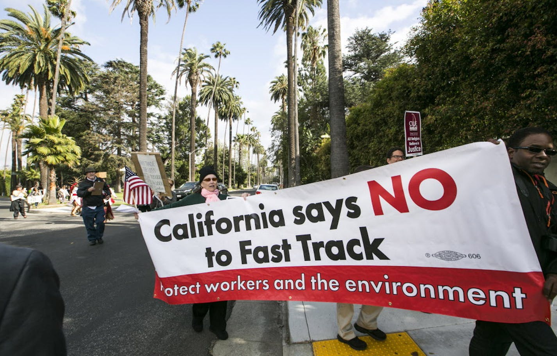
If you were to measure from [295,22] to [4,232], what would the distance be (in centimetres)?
1851

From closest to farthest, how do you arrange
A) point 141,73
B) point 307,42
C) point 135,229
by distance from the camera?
point 135,229 → point 141,73 → point 307,42

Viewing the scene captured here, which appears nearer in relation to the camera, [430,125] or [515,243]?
[515,243]

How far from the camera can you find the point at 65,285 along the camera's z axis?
4.68 m

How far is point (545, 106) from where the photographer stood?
4.22 m

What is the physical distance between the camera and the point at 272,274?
2754mm

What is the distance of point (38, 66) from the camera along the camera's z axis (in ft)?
79.5

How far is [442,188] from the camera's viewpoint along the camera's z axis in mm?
2221

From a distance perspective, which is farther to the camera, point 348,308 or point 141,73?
point 141,73

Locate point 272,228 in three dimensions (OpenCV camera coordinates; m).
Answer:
(-0.06, 0.48, 2.78)

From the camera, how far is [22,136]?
1926 cm

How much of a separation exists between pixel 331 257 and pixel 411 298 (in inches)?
27.3

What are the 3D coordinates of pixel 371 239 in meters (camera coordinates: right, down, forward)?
(0.79, 0.52, 2.44)

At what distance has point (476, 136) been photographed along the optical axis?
5967mm

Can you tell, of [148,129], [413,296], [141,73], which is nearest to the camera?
[413,296]

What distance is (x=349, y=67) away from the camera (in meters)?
31.4

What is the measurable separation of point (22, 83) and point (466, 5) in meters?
35.3

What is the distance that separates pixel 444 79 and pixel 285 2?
1543cm

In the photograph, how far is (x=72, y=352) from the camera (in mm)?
2902

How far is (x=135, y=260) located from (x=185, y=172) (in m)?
50.5

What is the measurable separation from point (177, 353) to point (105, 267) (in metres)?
3.66

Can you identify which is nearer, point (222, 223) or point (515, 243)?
point (515, 243)

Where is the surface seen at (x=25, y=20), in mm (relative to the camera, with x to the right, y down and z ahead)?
(-21141, -13140, 24193)
